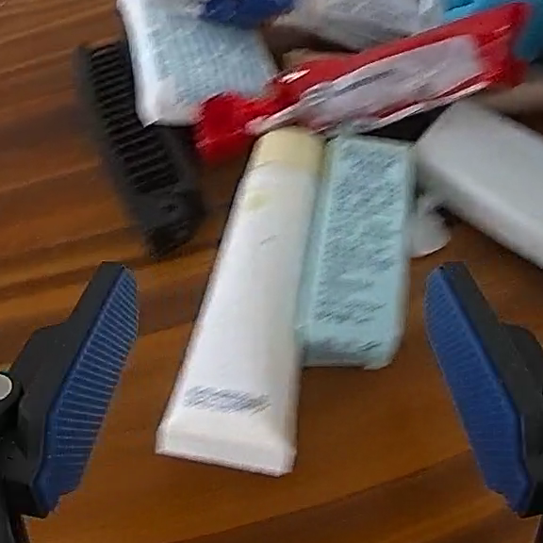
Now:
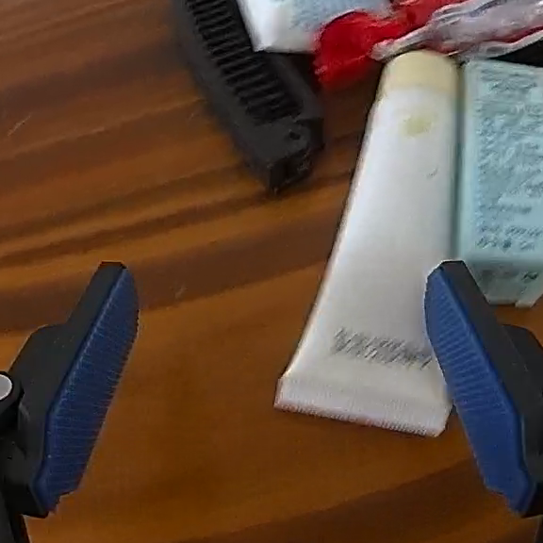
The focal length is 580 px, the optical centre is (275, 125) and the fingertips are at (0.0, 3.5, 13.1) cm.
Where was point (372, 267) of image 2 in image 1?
[230, 331]
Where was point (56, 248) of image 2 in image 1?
out of view
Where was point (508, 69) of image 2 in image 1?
[371, 146]
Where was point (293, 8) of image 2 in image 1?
[177, 85]
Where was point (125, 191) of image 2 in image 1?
[28, 249]
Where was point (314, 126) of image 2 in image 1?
[190, 197]
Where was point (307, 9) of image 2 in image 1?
[191, 87]
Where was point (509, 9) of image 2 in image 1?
[379, 87]
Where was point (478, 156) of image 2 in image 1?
[328, 233]
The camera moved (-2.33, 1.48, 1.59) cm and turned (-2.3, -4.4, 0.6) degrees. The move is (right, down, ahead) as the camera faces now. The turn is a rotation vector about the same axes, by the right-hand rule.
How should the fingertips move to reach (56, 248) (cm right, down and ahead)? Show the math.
In image 1: out of view, so can't triangulate
Depth ~ 15.9 cm
Right of the camera ~ -6.4 cm
Down from the camera ~ 3.6 cm
Offset = (right, down, depth) - fingertips = (-6.4, 3.6, 15.9) - (0.0, 3.5, 13.1) = (-6.4, 0.1, 2.8) cm
Would the fingertips close on that exact spot? no
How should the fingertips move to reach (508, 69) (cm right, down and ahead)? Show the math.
In image 1: (371, 146)
Lens distortion: too large to triangulate
Depth ~ 15.5 cm
Right of the camera ~ 6.6 cm
Down from the camera ~ -1.6 cm
Offset = (right, down, depth) - fingertips = (6.6, -1.6, 15.5) - (0.0, 3.5, 13.1) = (6.6, -5.1, 2.4) cm
Would the fingertips close on that exact spot? no
